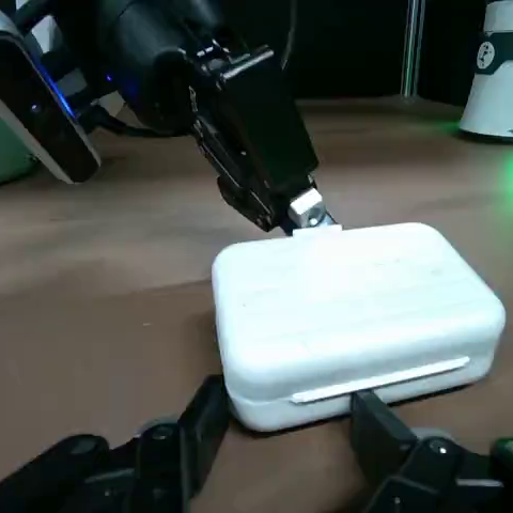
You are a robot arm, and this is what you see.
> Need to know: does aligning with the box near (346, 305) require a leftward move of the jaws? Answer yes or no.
No
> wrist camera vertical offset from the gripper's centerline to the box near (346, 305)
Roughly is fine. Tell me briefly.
About 4cm up.
